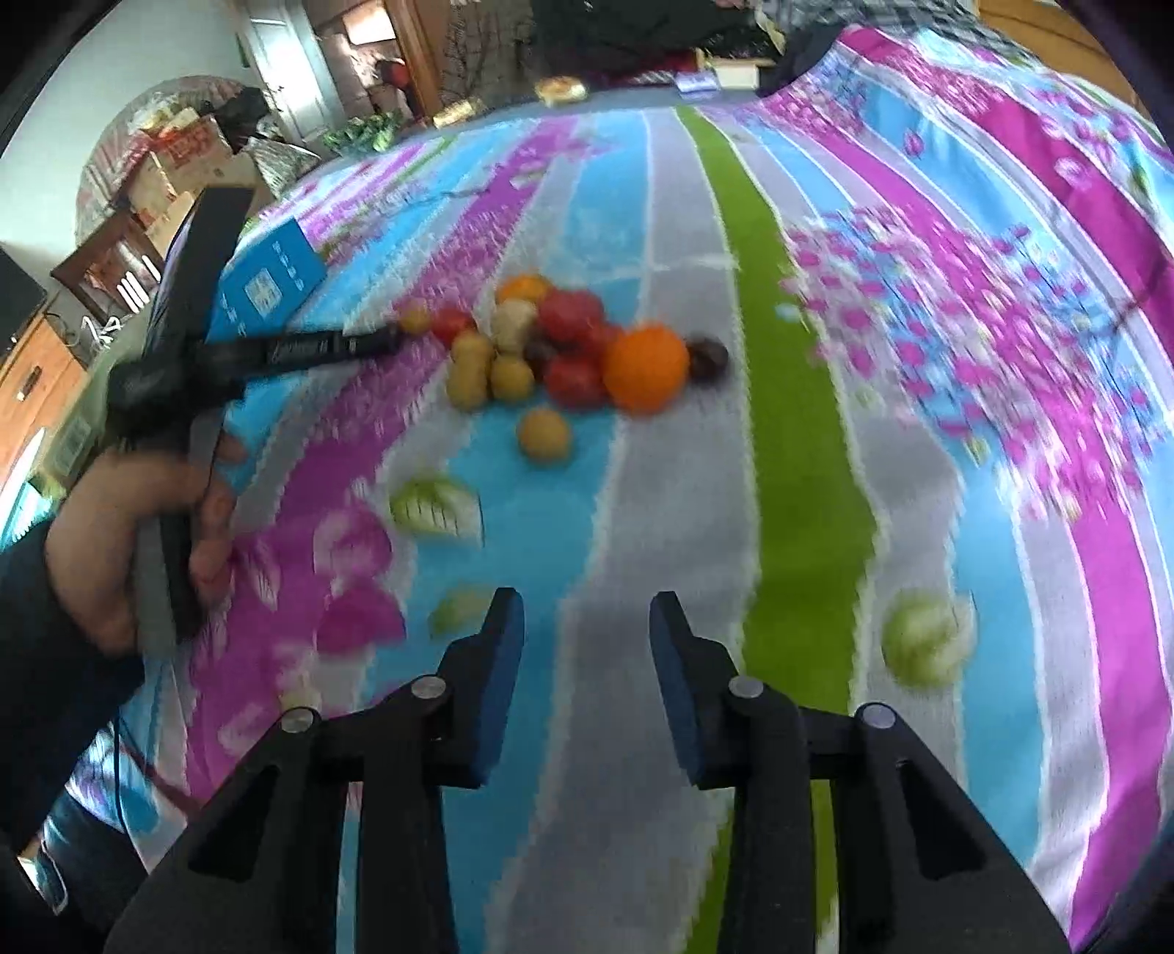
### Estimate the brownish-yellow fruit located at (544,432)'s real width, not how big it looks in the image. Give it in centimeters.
2.4

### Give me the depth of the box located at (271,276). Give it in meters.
0.306

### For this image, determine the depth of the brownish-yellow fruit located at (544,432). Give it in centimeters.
19.1

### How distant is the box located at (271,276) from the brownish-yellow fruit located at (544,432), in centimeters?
34.0

